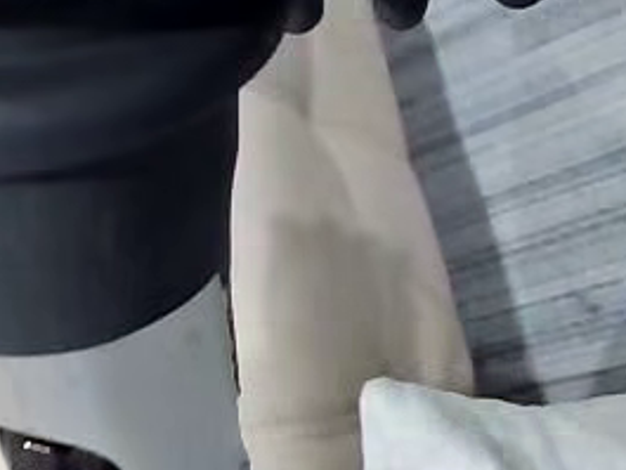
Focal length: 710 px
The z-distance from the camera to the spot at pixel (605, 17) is 618 mm.
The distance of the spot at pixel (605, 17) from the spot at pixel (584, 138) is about 111 mm.
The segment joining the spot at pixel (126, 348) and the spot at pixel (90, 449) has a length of 13 mm.
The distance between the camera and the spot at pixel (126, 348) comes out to 70 mm.
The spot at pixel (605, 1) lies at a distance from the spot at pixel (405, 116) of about 205 mm.
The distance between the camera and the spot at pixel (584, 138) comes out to 614 mm.
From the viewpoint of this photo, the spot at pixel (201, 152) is 66 mm away.
